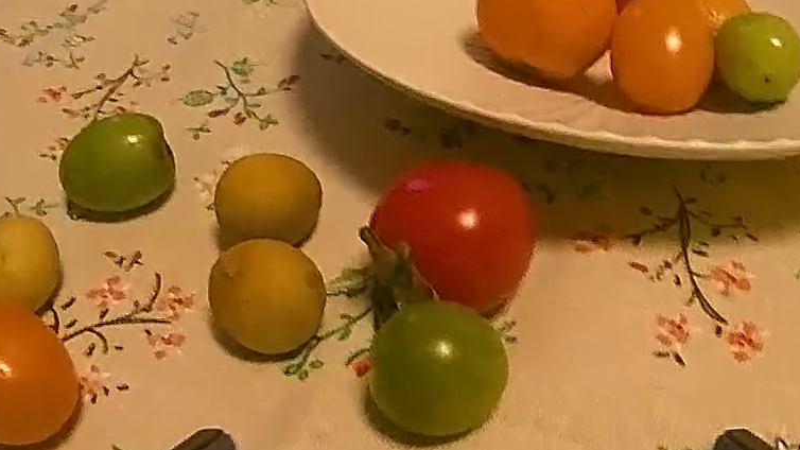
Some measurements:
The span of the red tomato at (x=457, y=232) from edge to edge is 0.035 m.
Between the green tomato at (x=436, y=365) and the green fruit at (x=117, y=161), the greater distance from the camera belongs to the green fruit.
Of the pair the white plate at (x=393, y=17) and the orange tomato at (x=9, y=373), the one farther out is the white plate.
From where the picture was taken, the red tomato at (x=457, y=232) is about 0.166 m away.
